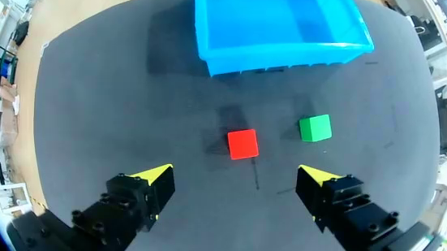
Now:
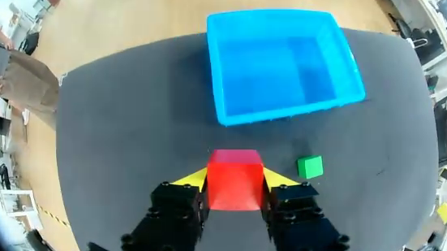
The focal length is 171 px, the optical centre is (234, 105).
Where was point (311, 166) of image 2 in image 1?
[318, 127]
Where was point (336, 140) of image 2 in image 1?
[341, 100]
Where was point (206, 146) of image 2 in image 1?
[188, 100]
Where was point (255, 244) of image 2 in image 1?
[249, 227]
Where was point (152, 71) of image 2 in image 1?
[133, 25]
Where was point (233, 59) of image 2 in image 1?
[222, 7]
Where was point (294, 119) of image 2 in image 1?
[294, 71]
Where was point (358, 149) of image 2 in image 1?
[365, 114]
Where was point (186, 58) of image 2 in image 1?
[171, 9]
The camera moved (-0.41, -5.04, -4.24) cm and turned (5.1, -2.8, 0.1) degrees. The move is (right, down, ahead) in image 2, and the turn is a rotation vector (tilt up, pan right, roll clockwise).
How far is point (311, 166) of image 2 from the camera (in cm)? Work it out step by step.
Same point in image 1: (318, 127)
Lens distortion: too large to triangulate
Estimated depth ~ 22.4 cm
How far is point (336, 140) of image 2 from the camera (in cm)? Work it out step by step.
Same point in image 1: (341, 100)
Lens distortion: too large to triangulate
Estimated depth ~ 26.1 cm
